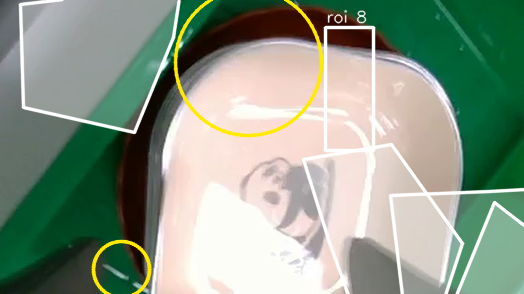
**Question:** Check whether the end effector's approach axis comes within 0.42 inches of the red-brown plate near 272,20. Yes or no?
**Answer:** no

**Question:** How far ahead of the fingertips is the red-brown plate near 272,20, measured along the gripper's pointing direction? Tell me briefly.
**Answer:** 5.2 inches forward.

